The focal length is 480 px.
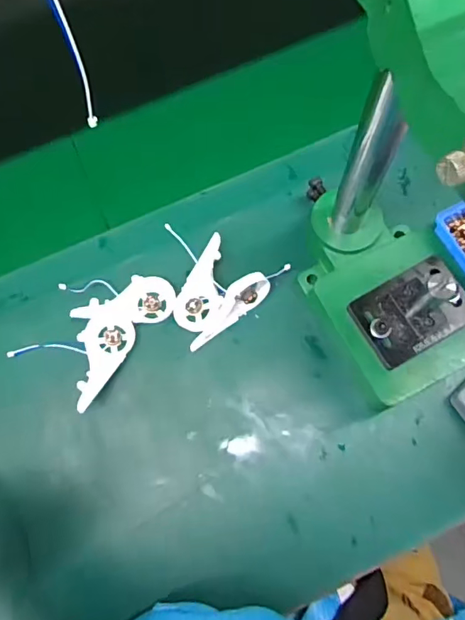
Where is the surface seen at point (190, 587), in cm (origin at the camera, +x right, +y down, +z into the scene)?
(-3.5, 23.1, 40.3)

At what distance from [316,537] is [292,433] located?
0.09 metres

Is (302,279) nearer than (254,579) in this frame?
No

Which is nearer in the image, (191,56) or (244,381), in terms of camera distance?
(244,381)

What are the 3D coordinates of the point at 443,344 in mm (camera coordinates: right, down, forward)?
(180, 30, 411)

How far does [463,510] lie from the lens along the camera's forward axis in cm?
42.8

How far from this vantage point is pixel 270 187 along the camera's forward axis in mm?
508

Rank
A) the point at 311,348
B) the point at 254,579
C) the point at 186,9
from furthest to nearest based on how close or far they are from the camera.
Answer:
the point at 186,9, the point at 311,348, the point at 254,579

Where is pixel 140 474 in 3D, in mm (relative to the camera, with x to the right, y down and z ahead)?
(-83, 148, 434)

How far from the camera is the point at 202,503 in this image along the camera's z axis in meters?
0.42

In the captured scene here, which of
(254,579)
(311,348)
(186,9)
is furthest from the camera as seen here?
(186,9)

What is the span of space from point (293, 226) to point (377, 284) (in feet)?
0.36

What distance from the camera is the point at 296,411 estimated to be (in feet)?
1.46

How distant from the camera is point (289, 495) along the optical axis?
42.6 cm

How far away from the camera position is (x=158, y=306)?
1.552 feet

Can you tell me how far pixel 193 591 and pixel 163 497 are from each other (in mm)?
78

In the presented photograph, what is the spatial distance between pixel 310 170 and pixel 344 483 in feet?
1.01

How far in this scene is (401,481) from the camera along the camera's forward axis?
428mm

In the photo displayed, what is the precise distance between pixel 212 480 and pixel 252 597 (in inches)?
3.92

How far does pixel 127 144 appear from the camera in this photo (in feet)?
1.77

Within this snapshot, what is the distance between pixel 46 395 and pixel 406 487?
34.1cm

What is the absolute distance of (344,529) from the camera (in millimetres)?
417
